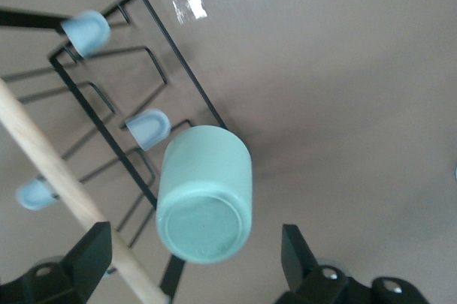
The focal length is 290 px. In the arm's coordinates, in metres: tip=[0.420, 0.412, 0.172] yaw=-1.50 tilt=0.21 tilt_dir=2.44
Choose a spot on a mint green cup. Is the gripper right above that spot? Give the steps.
Mint green cup: pixel (204, 209)
Going straight down, the gripper lands at: (205, 210)
Error right in the picture ≈ -0.001 m
Error up in the picture ≈ 0.000 m
Picture right, in the arm's axes = (cos(yaw), sin(yaw)) = (cos(-1.50), sin(-1.50)) = (0.071, -0.997)
Picture up, in the arm's axes = (-sin(yaw), cos(yaw)) = (0.997, 0.071)
Move = error right * picture right + error up * picture up = -0.001 * (0.071, -0.997) + 0.000 * (0.997, 0.071) = (0.000, 0.001) m
Target = tip + move = (0.420, 0.412) + (0.000, 0.001) = (0.420, 0.413) m
Length of the move = sqrt(0.000^2 + 0.001^2) = 0.001 m
Lined up (within 0.02 m)? 0.001 < 0.02, so yes
